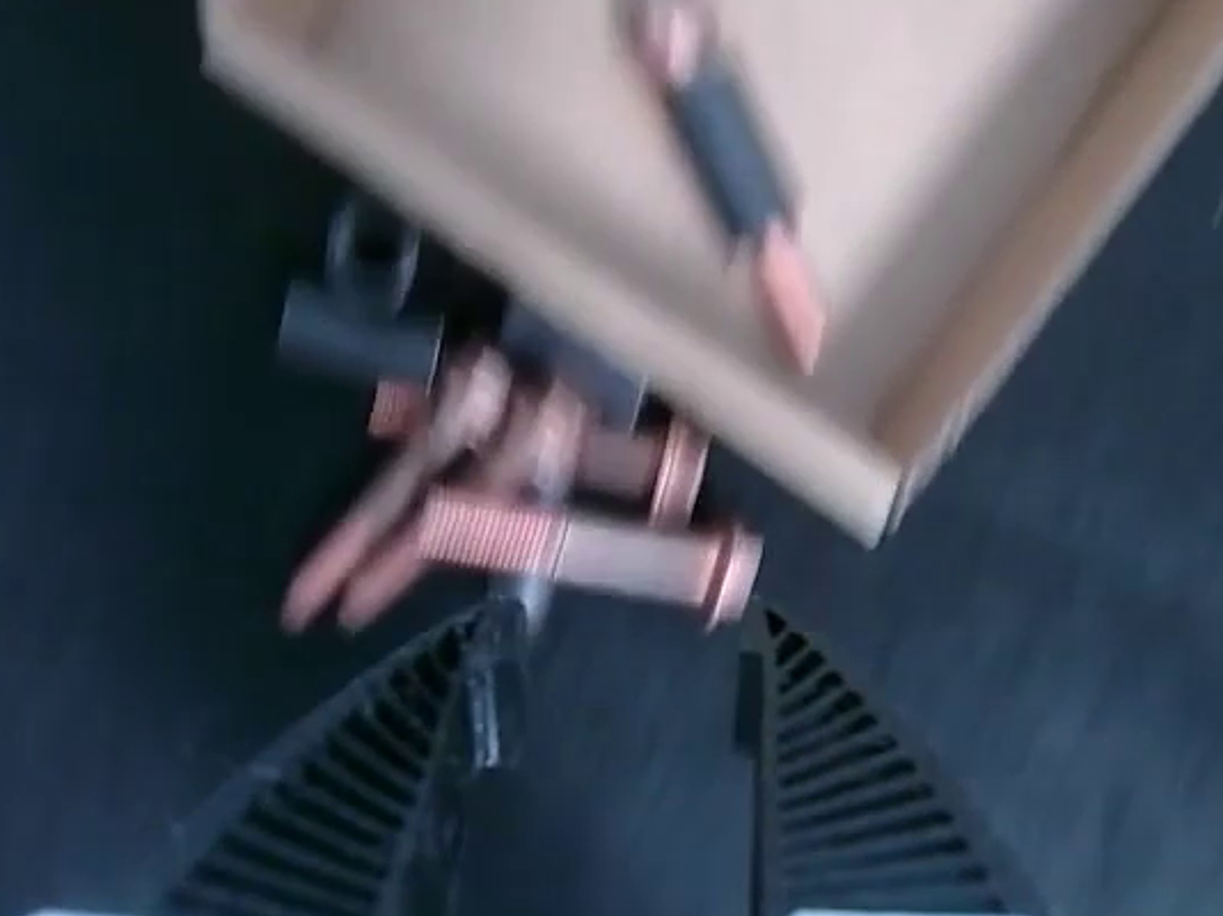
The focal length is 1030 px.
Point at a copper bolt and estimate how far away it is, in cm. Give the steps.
Position in the image: (704, 571)
Opposite edges: (425, 507), (751, 583)
Apparent span = sqrt((751 - 425)^2 + (583 - 507)^2) = 335 px
Actual span ≈ 7.5 cm
Distance from the camera = focal length * actual span / apparent span = 1030 * 7.5 / 335 = 23.1 cm
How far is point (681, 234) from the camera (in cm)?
23.2
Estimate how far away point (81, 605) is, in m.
0.253
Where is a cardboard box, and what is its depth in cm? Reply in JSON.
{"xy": [974, 97], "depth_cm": 22.5}
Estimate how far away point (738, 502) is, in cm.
24.2
